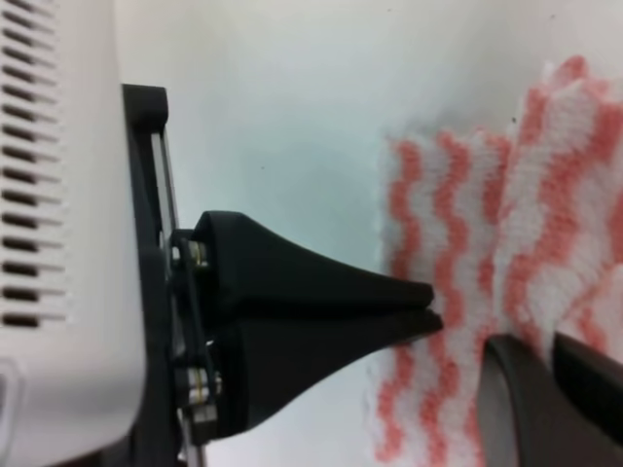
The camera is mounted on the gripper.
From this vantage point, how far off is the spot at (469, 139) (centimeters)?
19.5
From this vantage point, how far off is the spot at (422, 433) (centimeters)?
19.8
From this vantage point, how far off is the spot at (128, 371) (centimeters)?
7.9
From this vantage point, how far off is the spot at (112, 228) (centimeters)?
8.5
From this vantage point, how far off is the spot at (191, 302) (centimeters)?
15.0
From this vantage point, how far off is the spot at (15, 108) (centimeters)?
8.2
